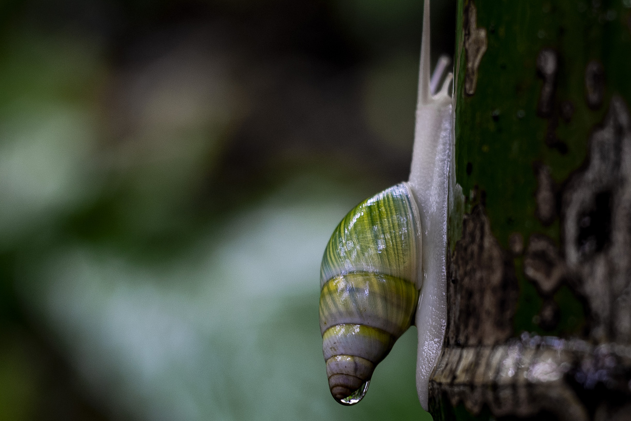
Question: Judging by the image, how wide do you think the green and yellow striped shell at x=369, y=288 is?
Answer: 1.7 centimeters

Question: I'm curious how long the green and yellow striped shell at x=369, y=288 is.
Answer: 3.9 centimeters

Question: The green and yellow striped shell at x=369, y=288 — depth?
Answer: 16.2 centimeters

